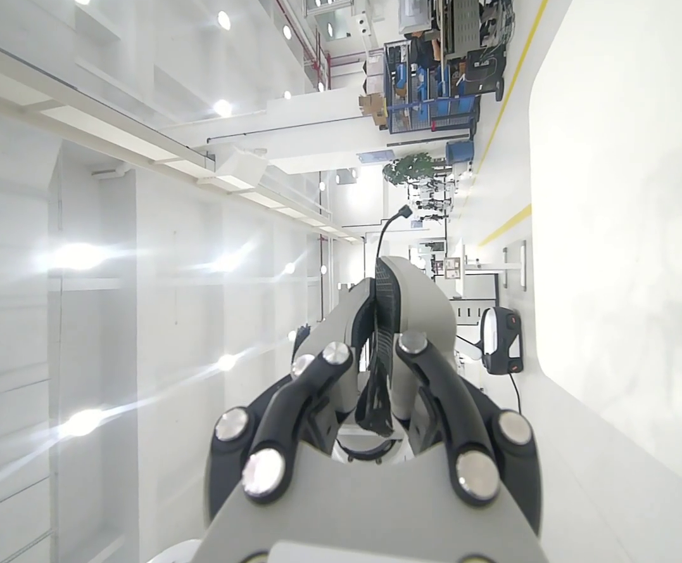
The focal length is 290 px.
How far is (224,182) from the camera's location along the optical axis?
490.8 cm

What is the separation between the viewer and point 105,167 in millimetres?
4106

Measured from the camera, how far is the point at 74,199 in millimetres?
3907

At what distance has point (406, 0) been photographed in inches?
130.93

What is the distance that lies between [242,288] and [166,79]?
11.524 ft

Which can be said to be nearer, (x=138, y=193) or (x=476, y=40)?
(x=476, y=40)

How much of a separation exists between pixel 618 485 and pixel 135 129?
16.614 ft

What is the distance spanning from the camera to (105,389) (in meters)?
4.06

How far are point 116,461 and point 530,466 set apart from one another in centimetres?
540.0

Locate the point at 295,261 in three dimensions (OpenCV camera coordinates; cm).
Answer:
(-107.0, -51.3, 729.9)

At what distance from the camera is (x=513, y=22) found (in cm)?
276.3

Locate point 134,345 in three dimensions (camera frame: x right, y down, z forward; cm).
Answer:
(-261.5, 82.1, 405.3)

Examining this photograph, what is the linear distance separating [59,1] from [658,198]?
5.30 meters

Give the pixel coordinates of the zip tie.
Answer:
(380, 243)

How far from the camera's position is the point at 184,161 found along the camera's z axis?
13.801ft

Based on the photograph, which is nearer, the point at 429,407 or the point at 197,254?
the point at 429,407

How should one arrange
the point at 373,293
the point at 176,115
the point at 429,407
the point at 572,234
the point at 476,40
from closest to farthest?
the point at 429,407
the point at 373,293
the point at 572,234
the point at 476,40
the point at 176,115

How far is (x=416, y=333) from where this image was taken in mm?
103
